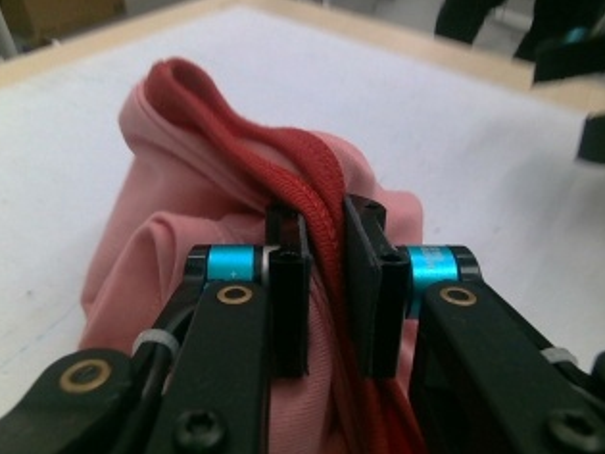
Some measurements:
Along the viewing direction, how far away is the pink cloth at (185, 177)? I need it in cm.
13.1 cm
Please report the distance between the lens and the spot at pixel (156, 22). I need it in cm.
40.7 cm
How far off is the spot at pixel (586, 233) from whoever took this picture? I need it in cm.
23.5 cm
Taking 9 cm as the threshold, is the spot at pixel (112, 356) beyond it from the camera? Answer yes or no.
no
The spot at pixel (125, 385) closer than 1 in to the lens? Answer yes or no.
no
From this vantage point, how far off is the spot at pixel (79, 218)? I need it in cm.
20.9 cm
